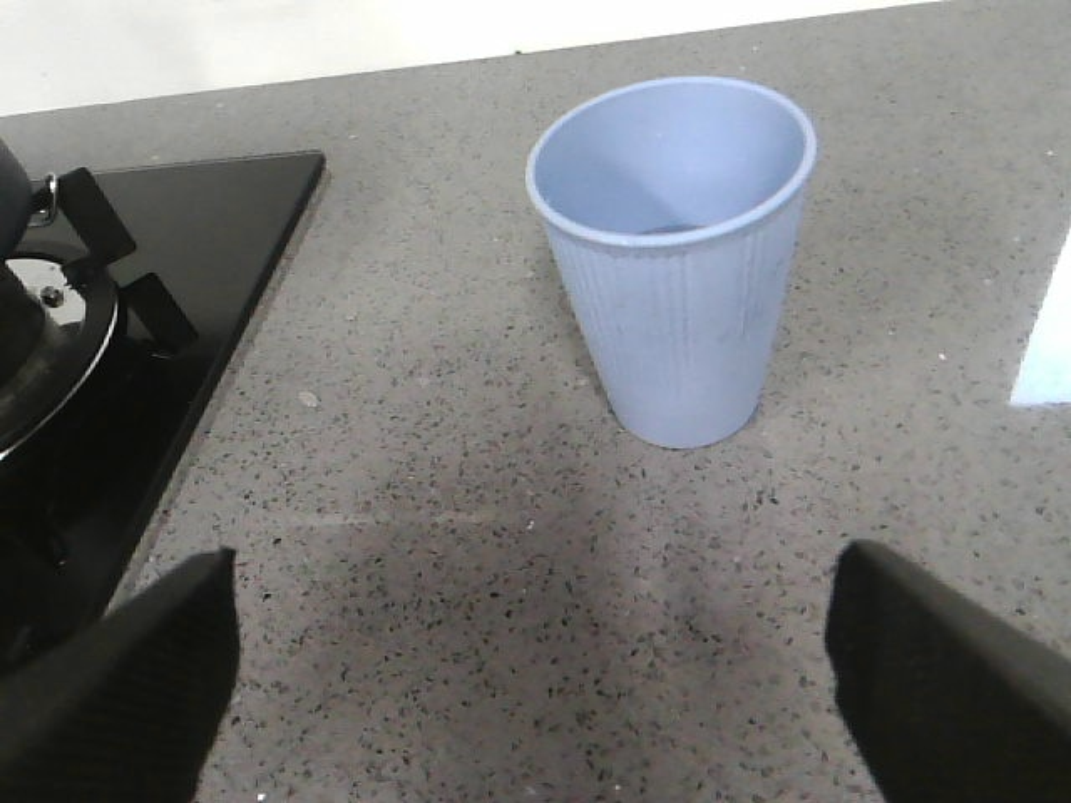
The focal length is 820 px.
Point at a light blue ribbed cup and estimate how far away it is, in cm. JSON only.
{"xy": [666, 183], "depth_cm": 27.9}
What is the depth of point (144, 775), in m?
0.091
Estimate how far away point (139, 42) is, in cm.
55.6
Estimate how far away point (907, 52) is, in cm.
44.8
